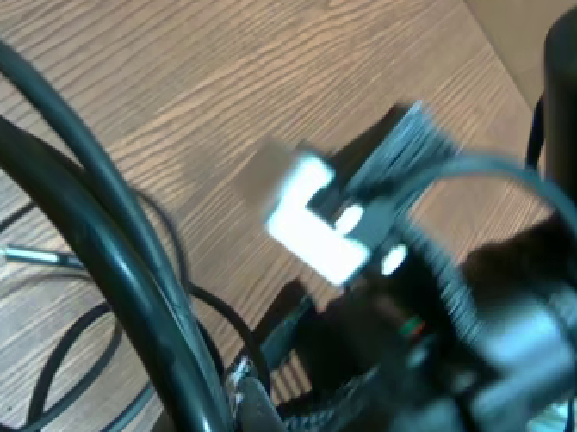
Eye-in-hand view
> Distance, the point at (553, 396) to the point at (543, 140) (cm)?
8.4 cm.
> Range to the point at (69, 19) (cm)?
43.1 cm.
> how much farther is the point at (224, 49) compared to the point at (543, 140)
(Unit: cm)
33.0 cm.
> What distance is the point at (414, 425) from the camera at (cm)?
15.4 cm.
